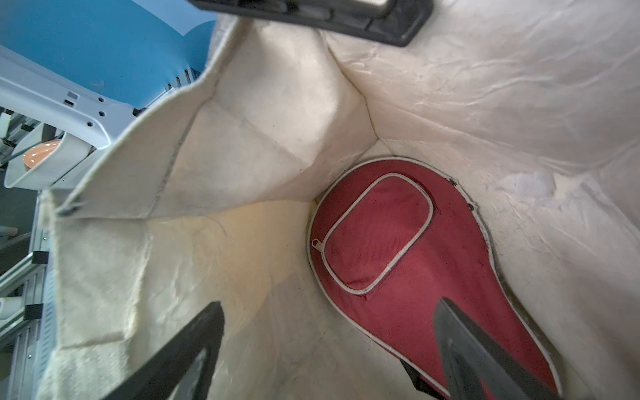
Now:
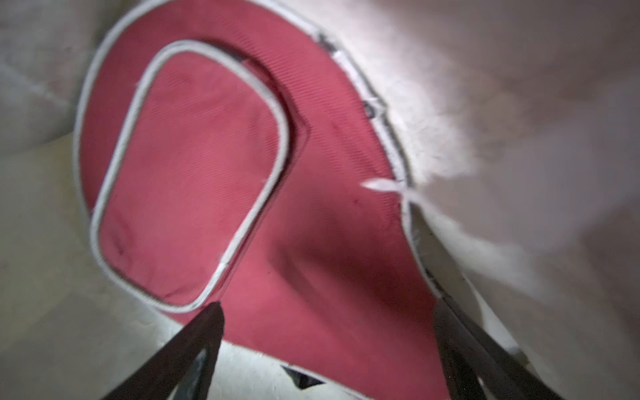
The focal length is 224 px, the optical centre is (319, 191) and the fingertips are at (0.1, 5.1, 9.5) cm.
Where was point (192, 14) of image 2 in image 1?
[393, 165]
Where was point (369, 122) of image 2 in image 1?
[470, 212]
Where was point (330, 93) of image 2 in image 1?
[452, 199]
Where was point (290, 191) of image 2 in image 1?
[428, 242]
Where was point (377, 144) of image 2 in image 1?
[474, 222]
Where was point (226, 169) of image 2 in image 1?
[397, 226]
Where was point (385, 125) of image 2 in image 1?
[478, 214]
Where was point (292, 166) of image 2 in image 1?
[431, 227]
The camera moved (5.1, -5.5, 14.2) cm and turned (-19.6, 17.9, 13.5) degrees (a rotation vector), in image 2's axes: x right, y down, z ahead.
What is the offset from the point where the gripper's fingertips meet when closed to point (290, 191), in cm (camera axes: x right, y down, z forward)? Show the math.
Same point in image 1: (428, 242)
Lens distortion: small
Without the rotation = (428, 242) rotated by (19.6, -17.9, -13.5) degrees = (350, 147)
Parallax in x = 350 − 290 = 60 px
Pixels from centre = 350 − 319 = 31 px
Depth = (focal length × move right − pixels from centre × move ahead) ÷ parallax = (224 × 5.1 − 31 × 14.2) ÷ 60 = (1142.4 − 440.2) ÷ 60 = 702.2 ÷ 60 = 11.7 cm
Right of the camera = (x − centre x) × depth ÷ focal length = (290 − 319) × 11.7 ÷ 224 = -1.5 cm
Down from the camera = (y − centre y) × depth ÷ focal length = (191 − 191) × 11.7 ÷ 224 = 0.0 cm
Offset = (right, down, depth) − fingertips = (-1.5, 0.0, 11.7) − (0.1, 5.1, 9.5) = (-1.6, -5.1, 2.2) cm
Between the fingers? no
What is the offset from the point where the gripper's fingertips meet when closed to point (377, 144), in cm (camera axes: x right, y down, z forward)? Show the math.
Same point in image 1: (474, 222)
Lens distortion: small, but non-square pixels can throw off triangulation
Depth by eye ≈ 10.7 cm
Right of the camera = (x − centre x) × depth ÷ focal length = (377 − 319) × 10.7 ÷ 224 = 2.8 cm
Down from the camera = (y − centre y) × depth ÷ focal length = (144 − 191) × 10.7 ÷ 224 = -2.2 cm
Offset = (right, down, depth) − fingertips = (2.8, -2.2, 10.7) − (0.1, 5.1, 9.5) = (2.7, -7.3, 1.2) cm
Between the fingers? no
